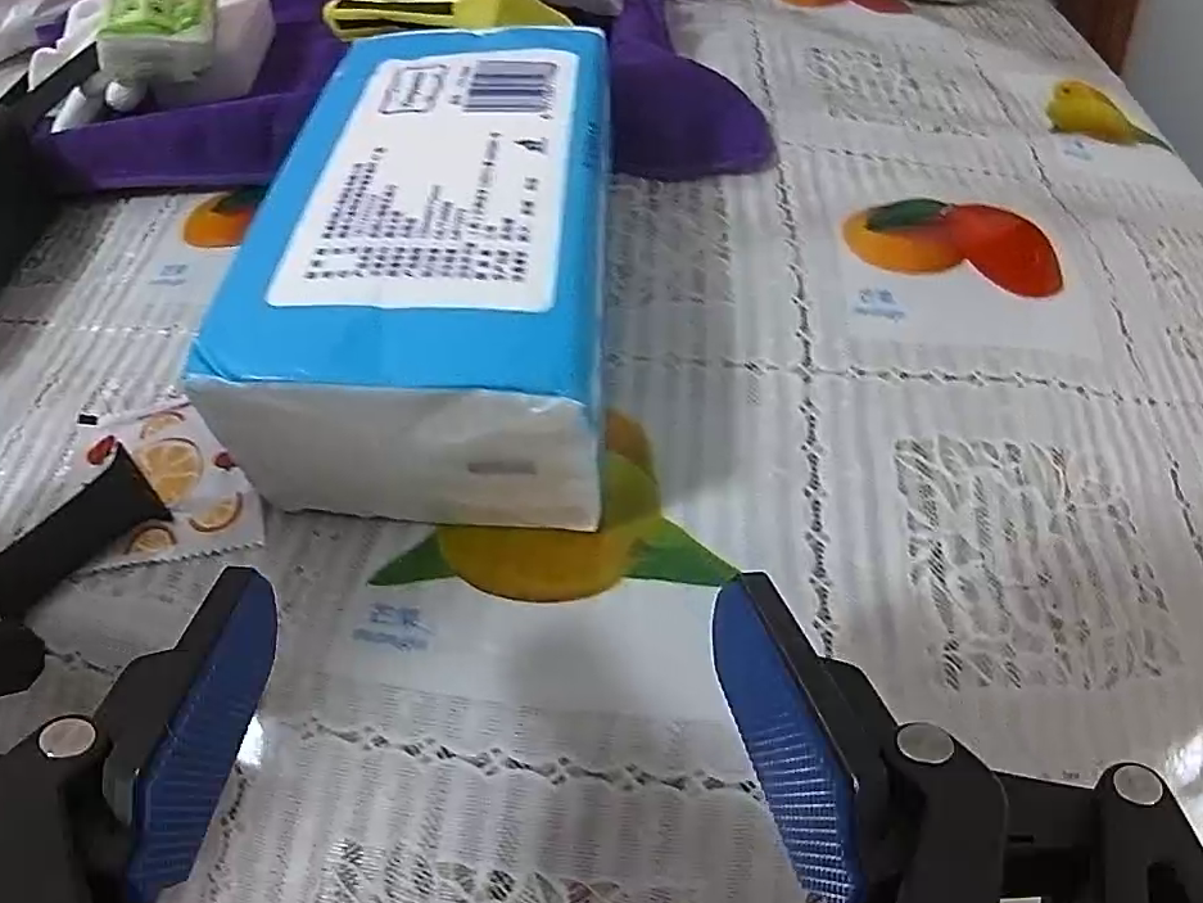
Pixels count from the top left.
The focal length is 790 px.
Hey, how wide's the tissue pack at 394,353? (Unit: m) Digits only.
0.087
distance from camera to the tissue pack at 394,353? (Unit: m) Digits only.
0.159
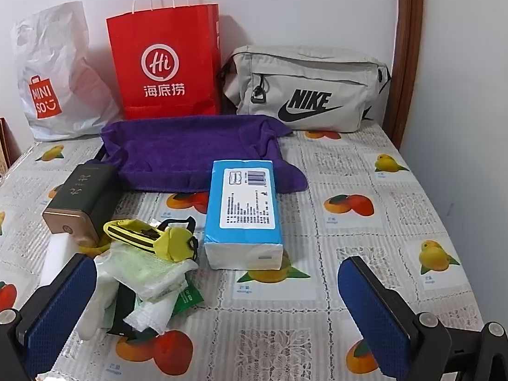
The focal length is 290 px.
Hey, how wide's the blue tissue pack? (Unit: m) Digits only.
0.085
distance from camera to the blue tissue pack? (Unit: m) Digits only.
0.324
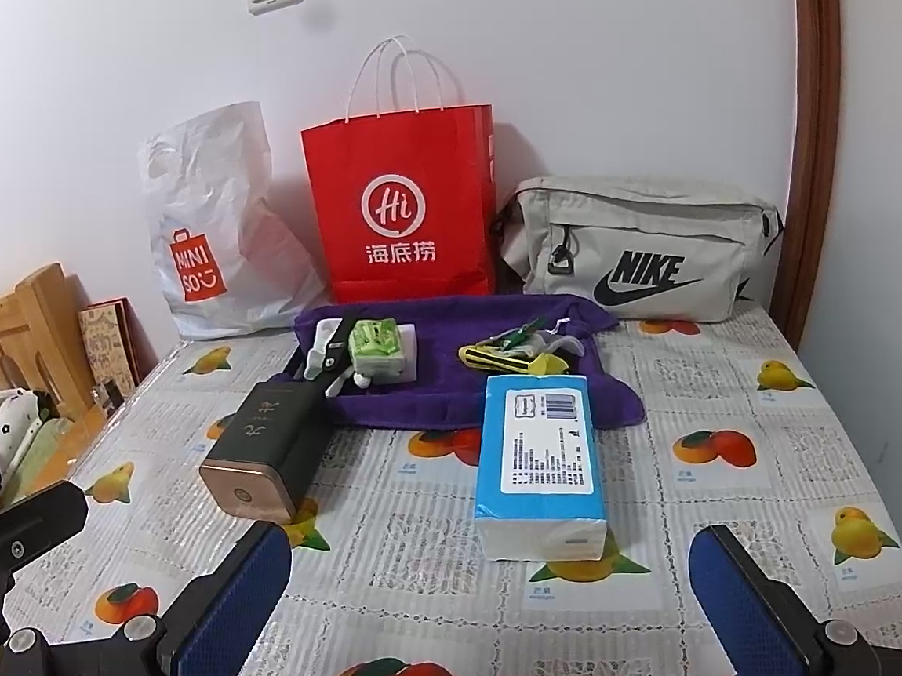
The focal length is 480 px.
distance from camera to the printed white label at 543,423? (Unit: m) Digits only.
0.376
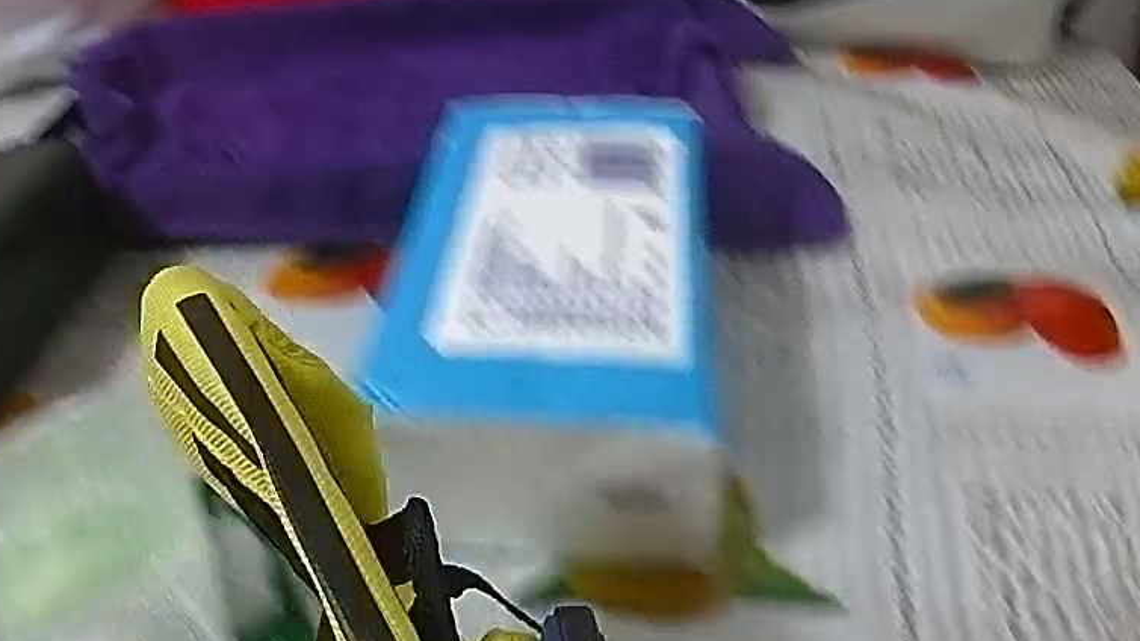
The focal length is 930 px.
distance from camera to the purple terry towel at 257,126? (Unit: m) Digits only.
0.461
